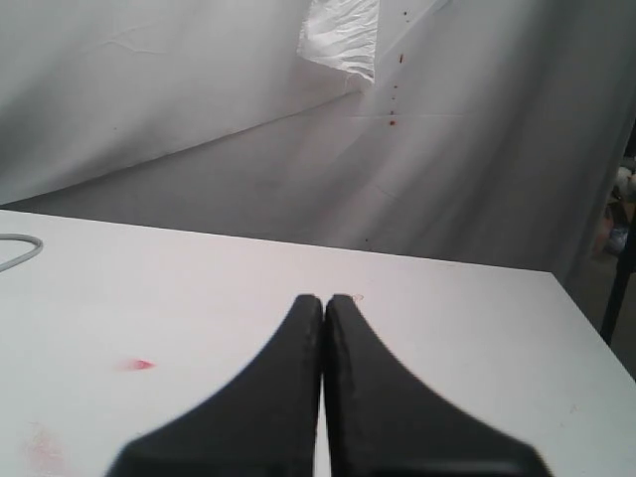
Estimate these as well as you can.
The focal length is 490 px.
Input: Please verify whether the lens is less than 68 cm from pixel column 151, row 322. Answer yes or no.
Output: yes
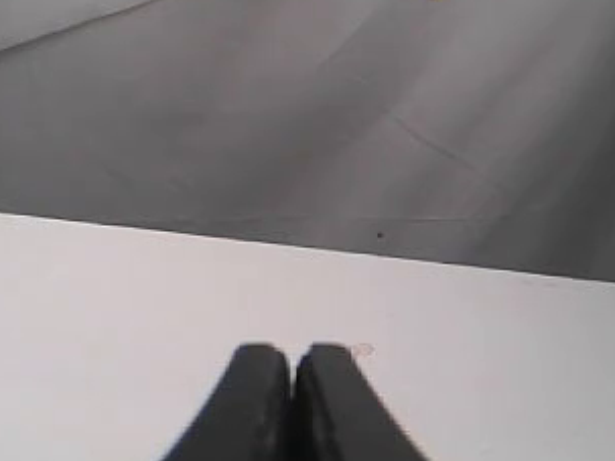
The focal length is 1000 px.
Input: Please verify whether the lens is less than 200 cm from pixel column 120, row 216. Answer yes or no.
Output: yes
